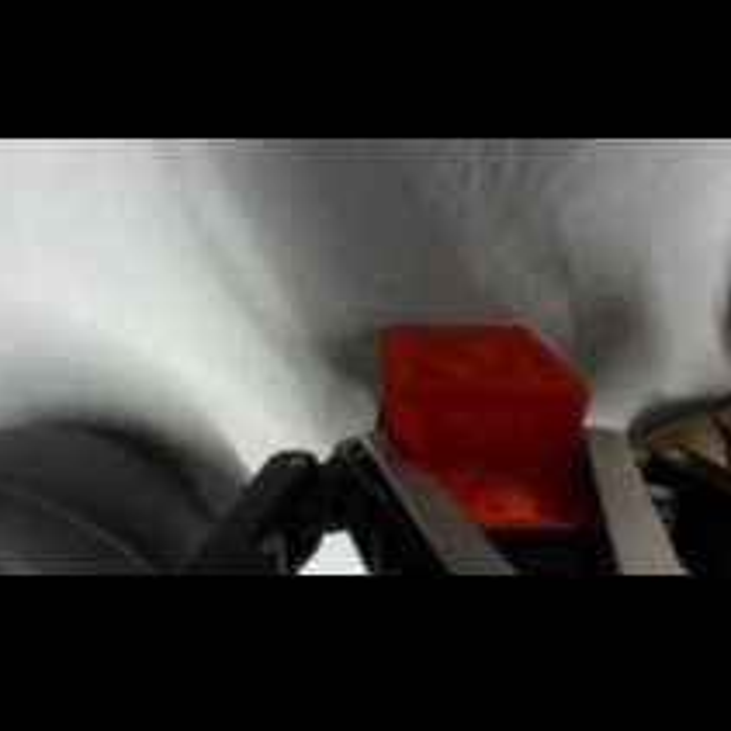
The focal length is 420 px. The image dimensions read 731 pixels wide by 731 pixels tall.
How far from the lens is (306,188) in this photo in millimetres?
141

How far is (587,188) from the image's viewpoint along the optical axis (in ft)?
0.44

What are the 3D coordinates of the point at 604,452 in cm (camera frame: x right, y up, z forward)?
(5.7, -2.1, 9.9)

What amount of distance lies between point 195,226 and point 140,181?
0.02 meters

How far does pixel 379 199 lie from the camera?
140 millimetres

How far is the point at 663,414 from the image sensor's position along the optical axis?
15.8 centimetres

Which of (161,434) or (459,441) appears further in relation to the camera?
(161,434)

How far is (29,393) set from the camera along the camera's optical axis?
0.594 ft

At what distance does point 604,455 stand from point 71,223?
0.610 feet

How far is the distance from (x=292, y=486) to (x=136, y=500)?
0.241 feet

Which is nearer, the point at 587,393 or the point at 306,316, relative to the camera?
the point at 587,393

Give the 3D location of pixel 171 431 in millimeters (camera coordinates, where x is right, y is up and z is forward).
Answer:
(-83, -28, 182)

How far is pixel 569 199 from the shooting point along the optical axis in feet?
0.44

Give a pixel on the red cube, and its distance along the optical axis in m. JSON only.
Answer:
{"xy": [483, 410], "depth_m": 0.107}

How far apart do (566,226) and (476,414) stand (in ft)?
0.25

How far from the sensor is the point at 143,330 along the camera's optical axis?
0.17 m

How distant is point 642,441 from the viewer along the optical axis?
6.42 inches

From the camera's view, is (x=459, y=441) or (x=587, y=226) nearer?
(x=459, y=441)
